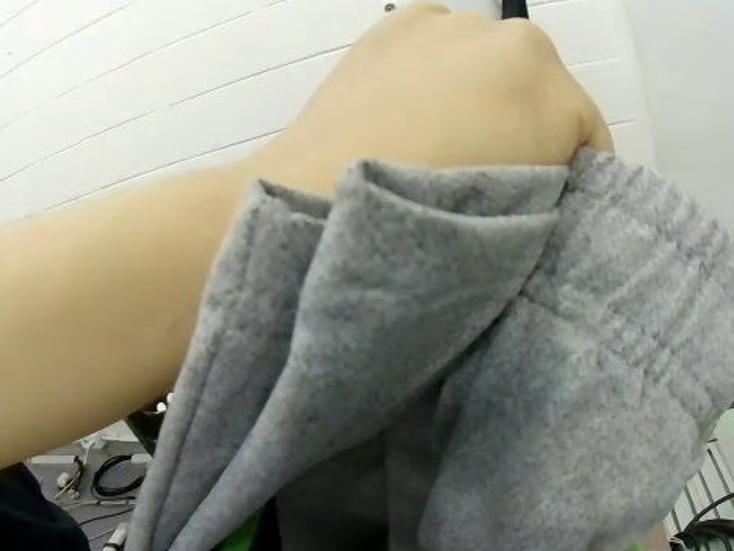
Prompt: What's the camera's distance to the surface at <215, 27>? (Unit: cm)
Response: 158.2 cm

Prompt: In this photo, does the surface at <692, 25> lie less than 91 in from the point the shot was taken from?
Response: yes

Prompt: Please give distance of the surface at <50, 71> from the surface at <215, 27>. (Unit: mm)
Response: 638 mm

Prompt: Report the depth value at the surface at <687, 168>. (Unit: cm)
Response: 152.8 cm

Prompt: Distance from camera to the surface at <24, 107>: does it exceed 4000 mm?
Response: no

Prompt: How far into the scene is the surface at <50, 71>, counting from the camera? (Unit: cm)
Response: 167.1 cm

